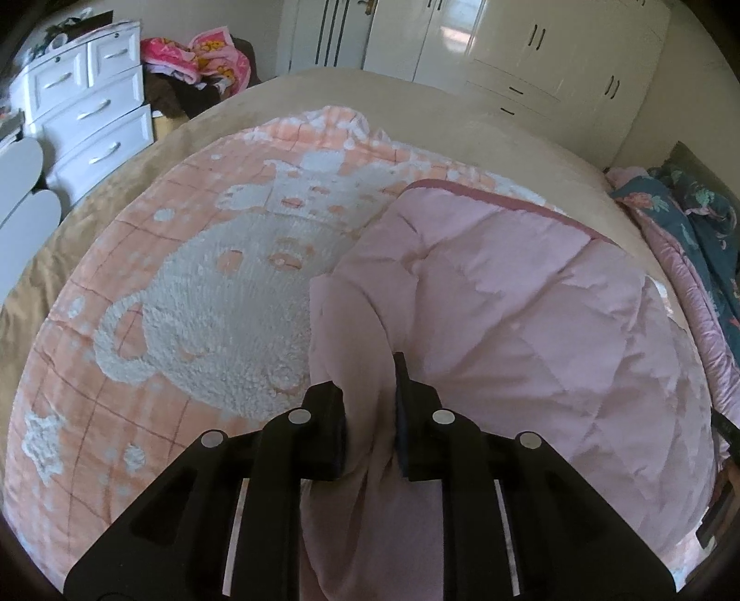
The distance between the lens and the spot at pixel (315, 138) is 35.6 cm.
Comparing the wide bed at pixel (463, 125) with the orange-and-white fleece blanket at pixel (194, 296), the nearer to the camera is the orange-and-white fleece blanket.
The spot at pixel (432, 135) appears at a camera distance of 53.6 cm.
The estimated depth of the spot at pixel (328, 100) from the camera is 57.1 cm.
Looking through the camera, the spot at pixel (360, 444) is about 8.4 cm away.
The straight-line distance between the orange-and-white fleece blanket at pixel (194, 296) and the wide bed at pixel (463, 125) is 78.6 cm.
